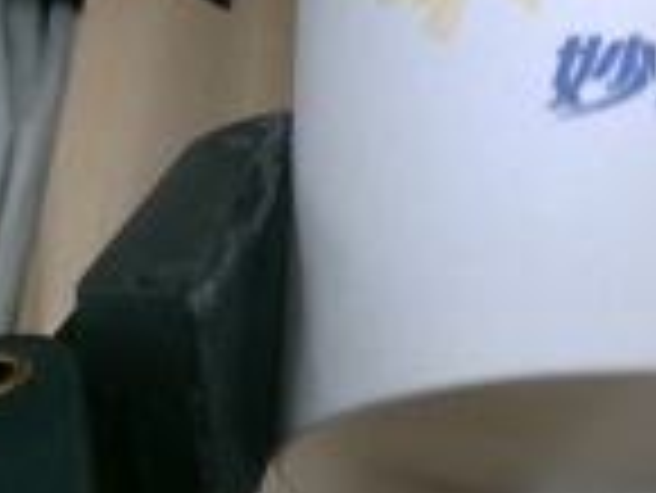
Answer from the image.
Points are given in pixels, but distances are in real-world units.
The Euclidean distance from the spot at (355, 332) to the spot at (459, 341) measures 1 centimeter.
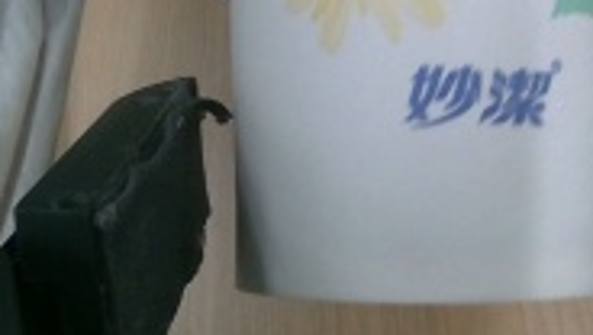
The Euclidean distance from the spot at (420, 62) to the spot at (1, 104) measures 20 centimeters.
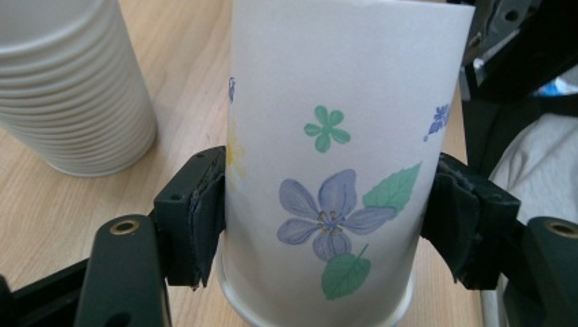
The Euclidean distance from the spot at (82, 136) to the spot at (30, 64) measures 5 centimeters.
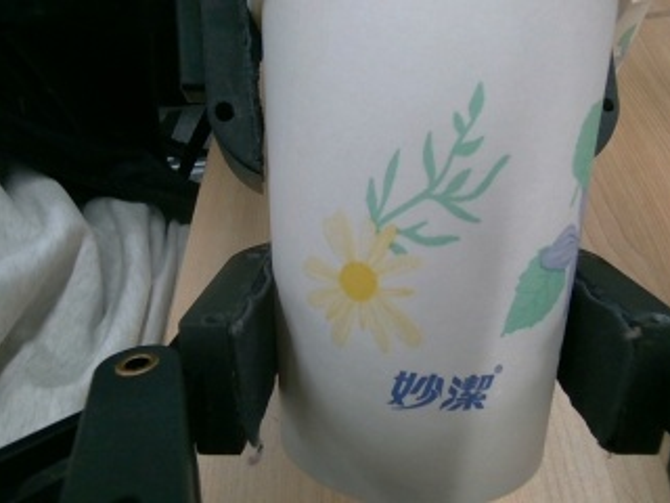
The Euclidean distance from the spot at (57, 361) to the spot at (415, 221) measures 22 centimeters.
